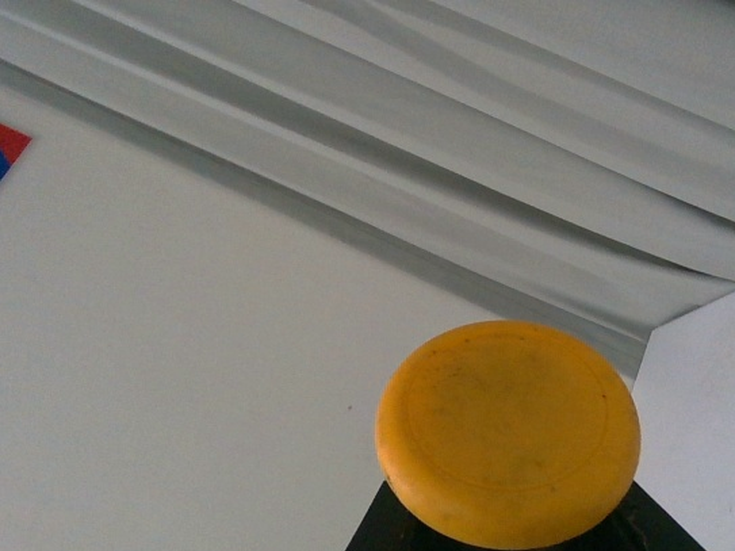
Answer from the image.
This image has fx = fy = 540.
<question>What's the actual width across the yellow button at x=508, y=429?
1) 3.3 centimeters
2) 2.0 centimeters
3) 0.8 centimeters
4) 1.3 centimeters</question>
<answer>1)</answer>
<question>How far away does the yellow button at x=508, y=429 sit from the point where this was shot?
1) 7.0 centimeters
2) 3.9 centimeters</question>
<answer>1)</answer>
